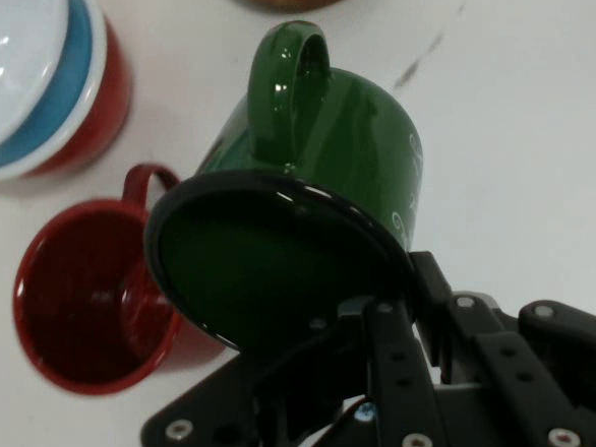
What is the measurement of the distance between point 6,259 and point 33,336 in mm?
135

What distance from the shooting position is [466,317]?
143 mm

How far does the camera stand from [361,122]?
0.626 feet

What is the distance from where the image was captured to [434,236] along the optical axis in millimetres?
355

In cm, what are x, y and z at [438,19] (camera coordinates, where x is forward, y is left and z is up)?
(37.2, -8.5, 12.3)

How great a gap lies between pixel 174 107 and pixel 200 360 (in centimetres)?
16.9

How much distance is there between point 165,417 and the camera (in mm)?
113

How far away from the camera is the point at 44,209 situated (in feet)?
1.42

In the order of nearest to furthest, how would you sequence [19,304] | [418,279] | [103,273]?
[418,279] < [19,304] < [103,273]

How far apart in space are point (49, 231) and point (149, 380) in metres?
0.12

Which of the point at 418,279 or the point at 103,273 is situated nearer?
the point at 418,279

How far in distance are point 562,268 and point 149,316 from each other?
0.814ft

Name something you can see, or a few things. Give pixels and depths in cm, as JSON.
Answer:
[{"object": "red mug", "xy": [90, 309], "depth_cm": 37.5}, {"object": "green mug", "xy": [304, 175], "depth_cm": 16.2}]

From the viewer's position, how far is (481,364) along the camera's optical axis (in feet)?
0.39

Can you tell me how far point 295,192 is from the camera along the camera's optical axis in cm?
15.6

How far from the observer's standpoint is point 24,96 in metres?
0.34

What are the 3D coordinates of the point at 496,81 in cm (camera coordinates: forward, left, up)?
(35.8, -11.6, 8.3)
